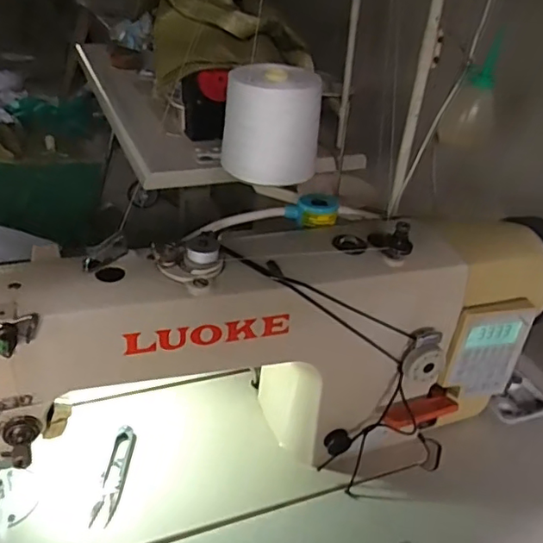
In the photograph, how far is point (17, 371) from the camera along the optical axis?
375 mm

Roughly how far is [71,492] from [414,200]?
23.38 inches

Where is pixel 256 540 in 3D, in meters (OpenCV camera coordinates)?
(-0.013, 0.232, 0.475)

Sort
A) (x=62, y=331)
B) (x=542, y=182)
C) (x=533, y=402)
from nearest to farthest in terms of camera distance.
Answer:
(x=62, y=331) < (x=533, y=402) < (x=542, y=182)

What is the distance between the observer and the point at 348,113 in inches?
52.66

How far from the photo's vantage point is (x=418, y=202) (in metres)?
0.830

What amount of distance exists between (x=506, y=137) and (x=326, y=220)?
0.644m

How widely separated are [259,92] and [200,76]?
0.431 m

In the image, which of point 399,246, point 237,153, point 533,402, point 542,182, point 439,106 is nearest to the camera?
point 399,246

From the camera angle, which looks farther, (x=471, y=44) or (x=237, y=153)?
(x=237, y=153)

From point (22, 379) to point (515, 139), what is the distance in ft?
3.061

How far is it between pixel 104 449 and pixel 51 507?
0.069m

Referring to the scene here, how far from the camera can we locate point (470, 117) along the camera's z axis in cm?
75.9

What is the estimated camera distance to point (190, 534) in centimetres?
47.6

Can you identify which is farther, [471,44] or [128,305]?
[471,44]

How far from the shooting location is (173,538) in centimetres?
47.3

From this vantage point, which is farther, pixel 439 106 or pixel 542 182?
pixel 542 182

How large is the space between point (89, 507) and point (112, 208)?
2.322 metres

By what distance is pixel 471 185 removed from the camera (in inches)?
42.32

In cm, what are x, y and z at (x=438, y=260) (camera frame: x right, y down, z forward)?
(14.7, -1.0, 48.7)

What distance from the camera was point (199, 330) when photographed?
1.353 feet

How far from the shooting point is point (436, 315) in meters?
0.493

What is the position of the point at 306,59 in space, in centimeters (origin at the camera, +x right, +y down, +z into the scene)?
(8.3, -50.4, 131.4)
